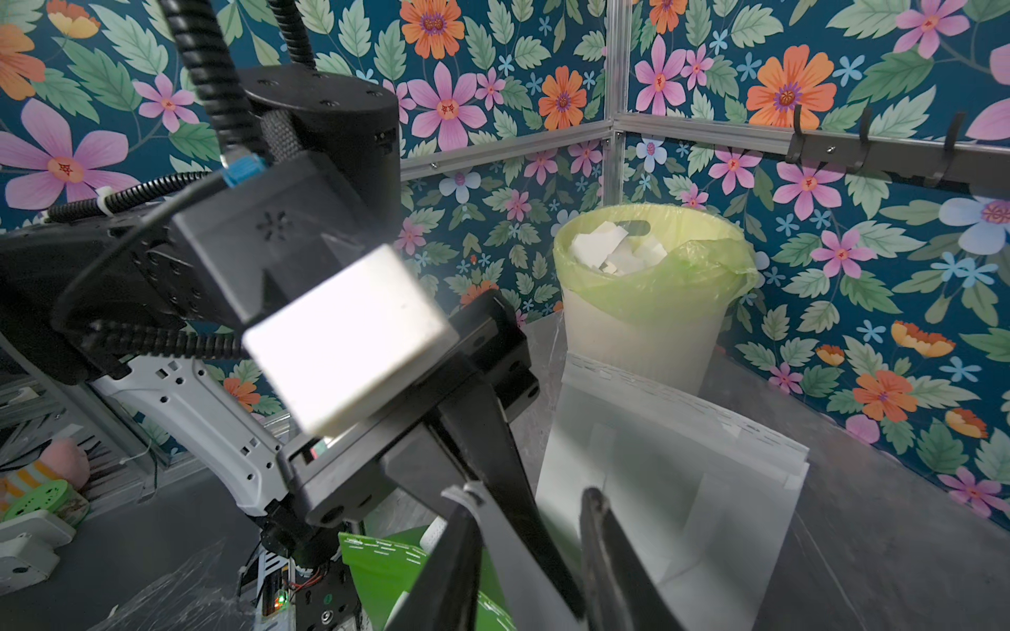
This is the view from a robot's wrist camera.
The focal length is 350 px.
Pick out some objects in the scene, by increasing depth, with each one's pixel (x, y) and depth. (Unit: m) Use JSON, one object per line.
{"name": "white plastic device", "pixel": [339, 352], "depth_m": 0.058}
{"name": "white plastic sheet", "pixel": [705, 495], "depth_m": 0.320}
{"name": "green plastic object", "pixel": [708, 264], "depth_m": 0.397}
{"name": "yellow-green trash bag", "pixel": [661, 323], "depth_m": 0.424}
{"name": "white plastic sheet", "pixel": [189, 598], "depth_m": 0.463}
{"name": "black metal hook", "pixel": [794, 155], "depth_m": 0.501}

